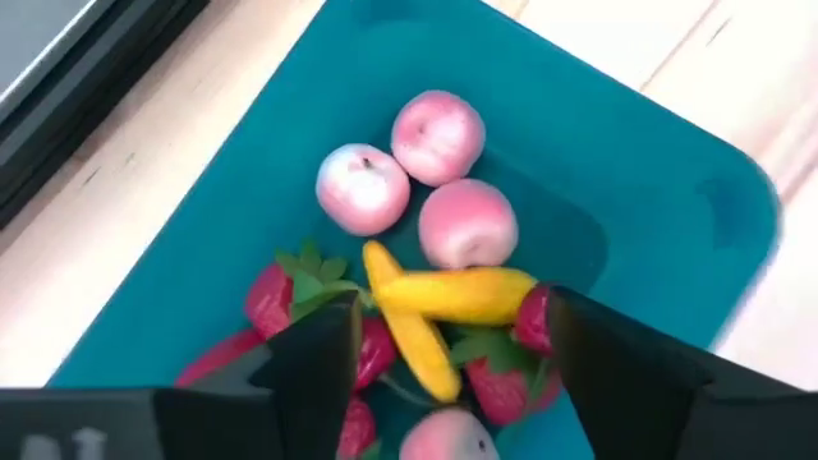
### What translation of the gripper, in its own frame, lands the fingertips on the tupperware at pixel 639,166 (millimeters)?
right by 58 millimetres, up by 32 millimetres, forward by 28 millimetres

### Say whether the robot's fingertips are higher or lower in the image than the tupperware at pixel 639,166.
lower

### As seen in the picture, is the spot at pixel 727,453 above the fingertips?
no

